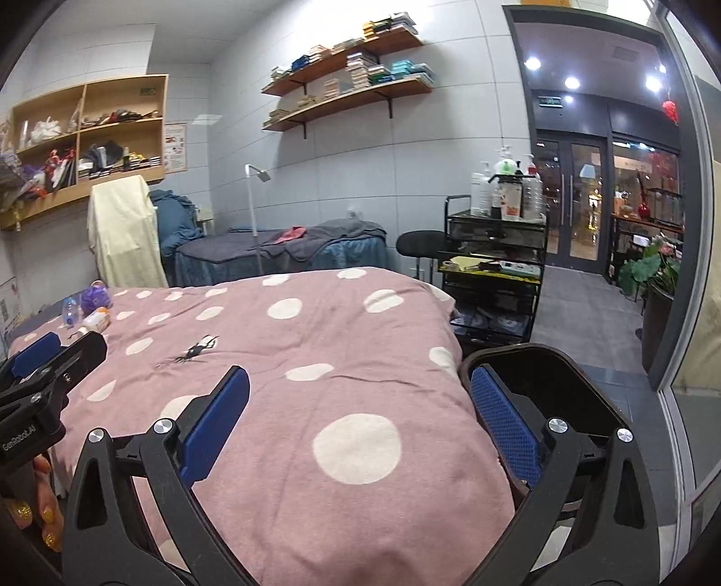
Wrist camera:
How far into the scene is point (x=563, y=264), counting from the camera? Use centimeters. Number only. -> 347.2
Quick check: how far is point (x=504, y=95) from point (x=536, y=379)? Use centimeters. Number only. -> 127.3
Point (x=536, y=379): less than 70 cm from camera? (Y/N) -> Y.
